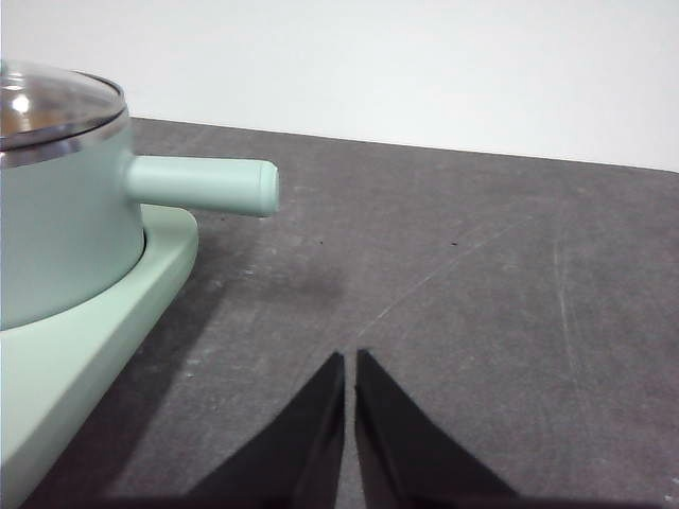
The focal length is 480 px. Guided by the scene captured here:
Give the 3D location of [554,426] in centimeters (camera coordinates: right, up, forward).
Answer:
(11.9, -10.1, 27.8)

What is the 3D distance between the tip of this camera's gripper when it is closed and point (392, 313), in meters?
0.239

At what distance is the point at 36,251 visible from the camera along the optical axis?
22.7 centimetres

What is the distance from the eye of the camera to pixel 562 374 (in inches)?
12.37

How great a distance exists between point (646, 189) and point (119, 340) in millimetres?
642

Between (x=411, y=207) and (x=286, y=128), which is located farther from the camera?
(x=286, y=128)

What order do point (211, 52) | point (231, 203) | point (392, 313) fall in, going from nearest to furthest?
point (231, 203) → point (392, 313) → point (211, 52)

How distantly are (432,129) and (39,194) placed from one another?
0.567 metres

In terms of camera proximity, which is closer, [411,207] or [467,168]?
[411,207]

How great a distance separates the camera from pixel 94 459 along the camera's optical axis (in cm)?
23.9

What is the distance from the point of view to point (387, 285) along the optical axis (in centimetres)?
39.0

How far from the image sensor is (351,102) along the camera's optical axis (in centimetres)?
69.1

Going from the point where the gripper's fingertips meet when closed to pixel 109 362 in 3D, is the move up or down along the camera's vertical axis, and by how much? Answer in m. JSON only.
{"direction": "down", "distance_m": 0.024}

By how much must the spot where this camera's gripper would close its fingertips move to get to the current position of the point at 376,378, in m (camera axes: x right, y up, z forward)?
(0.005, 0.002, -0.019)

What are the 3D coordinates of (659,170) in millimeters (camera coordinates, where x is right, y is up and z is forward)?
(446, 119, 689)

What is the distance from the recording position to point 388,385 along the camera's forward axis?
0.101 metres

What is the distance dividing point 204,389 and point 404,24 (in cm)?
54.2

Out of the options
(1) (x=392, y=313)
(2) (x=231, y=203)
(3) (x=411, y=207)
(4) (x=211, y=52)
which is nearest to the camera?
(2) (x=231, y=203)

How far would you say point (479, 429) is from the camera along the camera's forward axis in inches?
10.70

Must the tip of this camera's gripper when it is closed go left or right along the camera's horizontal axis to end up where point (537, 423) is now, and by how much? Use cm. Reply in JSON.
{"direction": "right", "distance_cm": 10.9}

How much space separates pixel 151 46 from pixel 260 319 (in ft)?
1.746

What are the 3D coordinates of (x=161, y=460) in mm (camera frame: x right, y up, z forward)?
(-93, -104, 241)

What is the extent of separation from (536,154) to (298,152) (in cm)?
34.3

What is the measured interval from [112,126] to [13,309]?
10.2 cm

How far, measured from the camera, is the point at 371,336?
0.335 metres

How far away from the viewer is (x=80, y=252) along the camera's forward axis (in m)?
0.245

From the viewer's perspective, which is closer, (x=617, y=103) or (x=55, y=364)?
(x=55, y=364)
